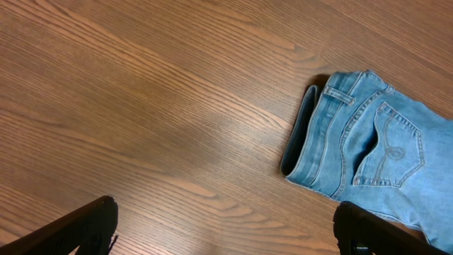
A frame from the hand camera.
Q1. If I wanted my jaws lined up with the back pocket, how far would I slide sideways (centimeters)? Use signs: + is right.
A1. 28.8

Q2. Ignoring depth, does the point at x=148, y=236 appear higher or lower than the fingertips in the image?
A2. Lower.

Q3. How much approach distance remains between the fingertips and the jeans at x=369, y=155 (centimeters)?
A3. 25.3

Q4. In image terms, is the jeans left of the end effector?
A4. No.

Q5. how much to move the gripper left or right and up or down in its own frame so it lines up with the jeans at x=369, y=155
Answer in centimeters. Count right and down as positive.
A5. 23.8, 13.7

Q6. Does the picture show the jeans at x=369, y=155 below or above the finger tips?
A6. Above.

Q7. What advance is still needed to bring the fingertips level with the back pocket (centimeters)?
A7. 25.9

